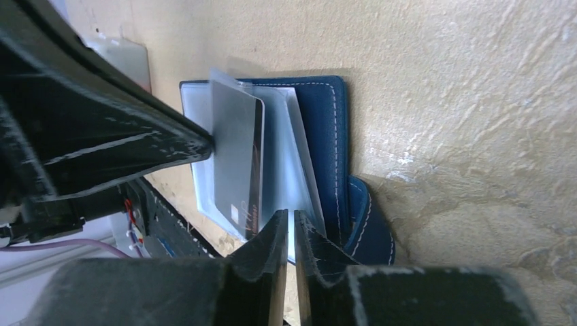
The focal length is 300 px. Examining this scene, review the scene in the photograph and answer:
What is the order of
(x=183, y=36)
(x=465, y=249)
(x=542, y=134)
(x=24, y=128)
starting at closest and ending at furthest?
(x=542, y=134)
(x=465, y=249)
(x=24, y=128)
(x=183, y=36)

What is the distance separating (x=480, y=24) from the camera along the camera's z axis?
79mm

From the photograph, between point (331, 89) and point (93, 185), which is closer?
point (331, 89)

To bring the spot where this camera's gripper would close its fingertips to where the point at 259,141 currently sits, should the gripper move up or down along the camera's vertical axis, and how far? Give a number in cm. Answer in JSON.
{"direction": "up", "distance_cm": 3.8}

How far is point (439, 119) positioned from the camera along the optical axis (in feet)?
0.30

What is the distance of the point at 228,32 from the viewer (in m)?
0.17

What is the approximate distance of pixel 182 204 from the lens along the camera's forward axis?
0.997ft

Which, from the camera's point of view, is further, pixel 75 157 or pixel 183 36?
pixel 183 36

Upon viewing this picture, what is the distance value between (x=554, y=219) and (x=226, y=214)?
0.521 feet

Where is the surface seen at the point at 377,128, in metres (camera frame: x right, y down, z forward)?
(0.031, -0.015, 0.110)

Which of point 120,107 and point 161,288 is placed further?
point 120,107

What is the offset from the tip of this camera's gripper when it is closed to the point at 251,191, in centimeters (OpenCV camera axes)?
(-2.1, -1.3, 0.8)

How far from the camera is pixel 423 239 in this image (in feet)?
0.35

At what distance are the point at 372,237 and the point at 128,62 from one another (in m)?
0.27

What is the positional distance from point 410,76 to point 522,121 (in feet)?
0.11

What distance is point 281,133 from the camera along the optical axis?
135 mm

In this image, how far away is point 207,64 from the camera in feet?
0.64

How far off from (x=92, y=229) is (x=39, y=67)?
26.96 inches

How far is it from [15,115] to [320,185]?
12.7 cm

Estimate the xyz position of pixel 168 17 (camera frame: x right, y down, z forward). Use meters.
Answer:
(-0.095, -0.113, 0.222)

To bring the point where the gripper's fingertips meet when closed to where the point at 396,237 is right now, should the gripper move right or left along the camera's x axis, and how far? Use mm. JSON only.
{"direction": "right", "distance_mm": 42}

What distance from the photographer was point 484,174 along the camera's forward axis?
8.7 cm

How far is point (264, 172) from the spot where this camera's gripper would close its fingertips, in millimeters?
27

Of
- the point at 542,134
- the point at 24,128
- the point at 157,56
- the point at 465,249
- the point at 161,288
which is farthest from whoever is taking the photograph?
the point at 157,56

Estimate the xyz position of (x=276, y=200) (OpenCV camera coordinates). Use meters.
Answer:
(-0.009, 0.017, 0.154)

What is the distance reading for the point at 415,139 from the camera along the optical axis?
10.0 centimetres
